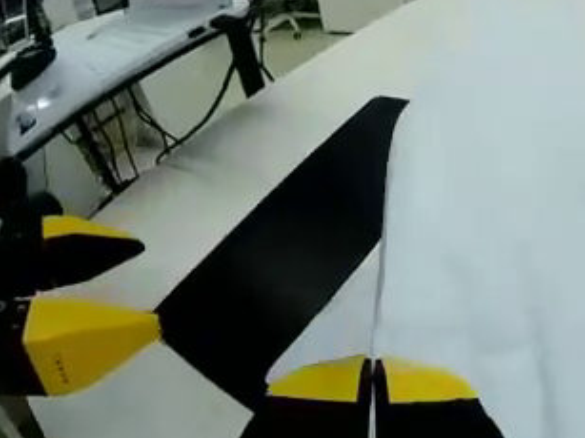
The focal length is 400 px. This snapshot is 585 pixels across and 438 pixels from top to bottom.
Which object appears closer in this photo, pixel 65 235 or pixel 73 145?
pixel 65 235

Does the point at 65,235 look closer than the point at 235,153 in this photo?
Yes

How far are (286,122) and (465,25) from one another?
0.359 meters

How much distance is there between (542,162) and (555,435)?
0.684 feet

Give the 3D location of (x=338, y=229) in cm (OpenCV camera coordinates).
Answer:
(3.1, 0.7, 27.7)

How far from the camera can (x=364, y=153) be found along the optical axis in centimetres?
33.6

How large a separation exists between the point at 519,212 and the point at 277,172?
0.202 m

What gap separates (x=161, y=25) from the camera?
369mm

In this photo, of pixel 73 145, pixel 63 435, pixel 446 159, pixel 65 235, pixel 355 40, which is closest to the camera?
pixel 65 235

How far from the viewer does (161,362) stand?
234mm

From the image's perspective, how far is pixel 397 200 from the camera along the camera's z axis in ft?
0.918

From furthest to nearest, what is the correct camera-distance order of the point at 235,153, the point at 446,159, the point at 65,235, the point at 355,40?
the point at 355,40, the point at 235,153, the point at 446,159, the point at 65,235

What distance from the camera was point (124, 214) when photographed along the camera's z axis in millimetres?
370

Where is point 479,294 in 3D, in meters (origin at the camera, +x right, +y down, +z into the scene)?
(0.101, 0.043, 0.201)

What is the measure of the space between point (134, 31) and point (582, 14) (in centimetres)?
70.8

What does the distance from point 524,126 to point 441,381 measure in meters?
0.294

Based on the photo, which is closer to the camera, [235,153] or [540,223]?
[540,223]

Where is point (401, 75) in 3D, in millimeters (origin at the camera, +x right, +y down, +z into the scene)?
(125, -170, 440)

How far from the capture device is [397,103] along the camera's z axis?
0.388 m

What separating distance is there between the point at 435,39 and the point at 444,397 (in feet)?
1.797

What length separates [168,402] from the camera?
0.695 feet

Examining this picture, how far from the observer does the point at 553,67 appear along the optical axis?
0.377 metres

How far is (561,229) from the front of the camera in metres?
0.211
